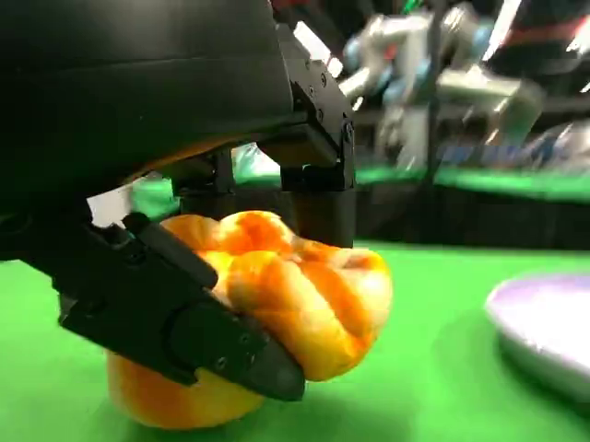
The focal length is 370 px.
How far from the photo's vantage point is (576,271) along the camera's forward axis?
34.7cm

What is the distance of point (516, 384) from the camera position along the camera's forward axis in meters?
0.155

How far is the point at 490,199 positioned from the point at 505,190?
33mm

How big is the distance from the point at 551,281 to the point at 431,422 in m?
0.185

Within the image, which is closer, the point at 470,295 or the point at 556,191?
the point at 470,295

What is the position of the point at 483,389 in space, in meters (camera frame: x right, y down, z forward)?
(0.078, 0.071, 0.153)

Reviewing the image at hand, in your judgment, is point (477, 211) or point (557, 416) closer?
point (557, 416)

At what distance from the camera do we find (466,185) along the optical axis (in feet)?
2.514

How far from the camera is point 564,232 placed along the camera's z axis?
0.706m

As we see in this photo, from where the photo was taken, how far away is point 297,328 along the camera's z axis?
0.353ft

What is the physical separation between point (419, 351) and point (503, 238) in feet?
2.141

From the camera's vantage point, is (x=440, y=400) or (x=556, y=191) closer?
(x=440, y=400)

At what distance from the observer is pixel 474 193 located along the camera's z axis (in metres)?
0.760

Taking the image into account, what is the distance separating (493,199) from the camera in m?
0.747

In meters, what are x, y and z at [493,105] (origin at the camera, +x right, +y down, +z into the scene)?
(0.703, -0.427, 1.308)

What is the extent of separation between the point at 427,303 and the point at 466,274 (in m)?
0.104

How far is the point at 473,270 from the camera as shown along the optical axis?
36.1 centimetres
